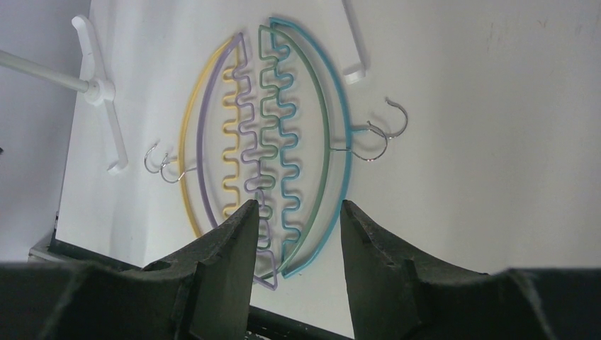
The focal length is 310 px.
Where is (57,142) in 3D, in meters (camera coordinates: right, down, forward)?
(-0.586, -0.066, 0.722)

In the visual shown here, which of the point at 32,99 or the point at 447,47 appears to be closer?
the point at 447,47

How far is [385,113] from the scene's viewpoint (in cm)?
42.7

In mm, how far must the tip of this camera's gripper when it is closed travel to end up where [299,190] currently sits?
317

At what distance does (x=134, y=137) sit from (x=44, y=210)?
34.0cm

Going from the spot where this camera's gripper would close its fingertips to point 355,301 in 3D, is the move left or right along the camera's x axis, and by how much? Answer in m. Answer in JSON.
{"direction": "right", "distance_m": 0.020}

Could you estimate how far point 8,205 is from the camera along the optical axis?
654 mm

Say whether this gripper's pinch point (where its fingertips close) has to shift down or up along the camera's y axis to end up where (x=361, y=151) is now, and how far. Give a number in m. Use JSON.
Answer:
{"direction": "up", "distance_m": 0.043}

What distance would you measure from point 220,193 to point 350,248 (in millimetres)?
432

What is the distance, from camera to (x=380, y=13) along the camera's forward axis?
43.9cm

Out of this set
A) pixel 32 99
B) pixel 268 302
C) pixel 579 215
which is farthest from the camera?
pixel 32 99

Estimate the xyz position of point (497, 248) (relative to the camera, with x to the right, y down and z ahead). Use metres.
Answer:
(0.236, 0.096, 0.368)

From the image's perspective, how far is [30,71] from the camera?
50.7 cm

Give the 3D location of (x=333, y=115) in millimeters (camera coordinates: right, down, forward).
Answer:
(45, -82, 453)

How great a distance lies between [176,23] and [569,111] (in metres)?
0.639

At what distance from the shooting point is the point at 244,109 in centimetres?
51.2

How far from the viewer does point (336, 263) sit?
1.443 feet

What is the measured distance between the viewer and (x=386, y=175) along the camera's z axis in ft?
1.383

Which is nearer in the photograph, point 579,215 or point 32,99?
point 579,215

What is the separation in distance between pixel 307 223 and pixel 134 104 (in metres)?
0.435

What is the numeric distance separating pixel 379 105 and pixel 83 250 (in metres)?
0.667

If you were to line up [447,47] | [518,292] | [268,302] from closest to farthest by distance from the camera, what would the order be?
1. [518,292]
2. [447,47]
3. [268,302]

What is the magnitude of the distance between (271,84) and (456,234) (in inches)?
13.67

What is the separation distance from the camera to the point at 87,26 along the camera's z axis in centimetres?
65.8

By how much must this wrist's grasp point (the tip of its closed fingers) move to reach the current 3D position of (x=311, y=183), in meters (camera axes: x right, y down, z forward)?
(0.014, 0.003, 0.310)

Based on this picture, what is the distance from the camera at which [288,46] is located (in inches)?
19.09

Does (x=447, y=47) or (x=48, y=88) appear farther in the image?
(x=48, y=88)
